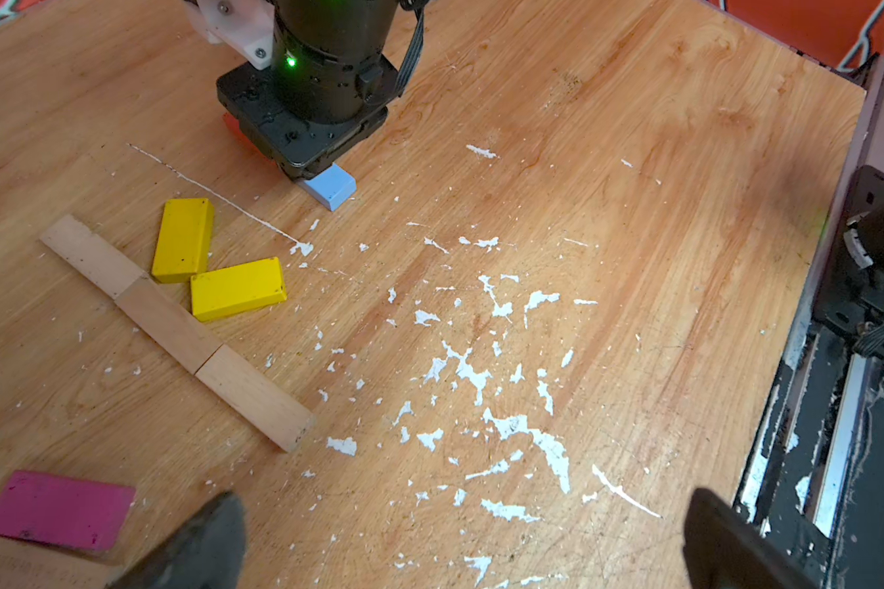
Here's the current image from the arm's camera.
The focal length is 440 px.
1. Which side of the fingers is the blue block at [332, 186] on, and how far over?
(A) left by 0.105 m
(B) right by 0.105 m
(A) left by 0.105 m
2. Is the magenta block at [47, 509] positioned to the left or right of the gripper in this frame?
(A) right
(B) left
(B) left
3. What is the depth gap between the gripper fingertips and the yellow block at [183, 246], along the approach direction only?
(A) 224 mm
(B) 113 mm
(A) 224 mm
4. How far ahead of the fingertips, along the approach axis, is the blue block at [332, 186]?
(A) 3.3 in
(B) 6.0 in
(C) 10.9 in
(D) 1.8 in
(C) 10.9 in
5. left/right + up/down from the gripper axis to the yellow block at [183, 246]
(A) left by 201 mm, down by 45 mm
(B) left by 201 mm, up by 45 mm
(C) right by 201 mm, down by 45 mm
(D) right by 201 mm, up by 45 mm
(A) left by 201 mm, down by 45 mm
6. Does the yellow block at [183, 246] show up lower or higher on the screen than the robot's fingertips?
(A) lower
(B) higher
(B) higher
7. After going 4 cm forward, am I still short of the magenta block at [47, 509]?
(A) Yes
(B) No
(A) Yes
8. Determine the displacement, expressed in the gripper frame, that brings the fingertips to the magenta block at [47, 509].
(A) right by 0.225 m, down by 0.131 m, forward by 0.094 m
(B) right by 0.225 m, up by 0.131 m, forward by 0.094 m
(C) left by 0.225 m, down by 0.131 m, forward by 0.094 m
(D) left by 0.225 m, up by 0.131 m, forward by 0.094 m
(C) left by 0.225 m, down by 0.131 m, forward by 0.094 m
